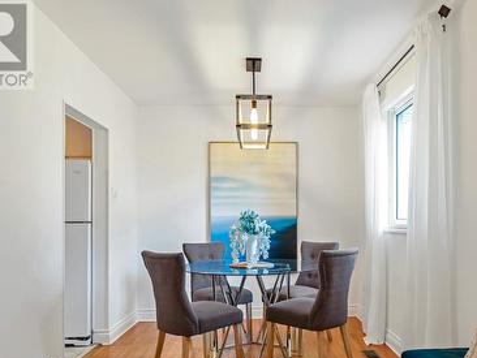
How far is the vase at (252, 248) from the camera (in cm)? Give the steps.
Opposite edges: (251, 234), (251, 266)
True size ~ 26.5 cm
Size in pixels = 266 - 234 = 32 px
Focal length ~ 400 px
Depth = focal length * true size / size in pixels = 400 * 26.5 / 32 = 331.2 cm
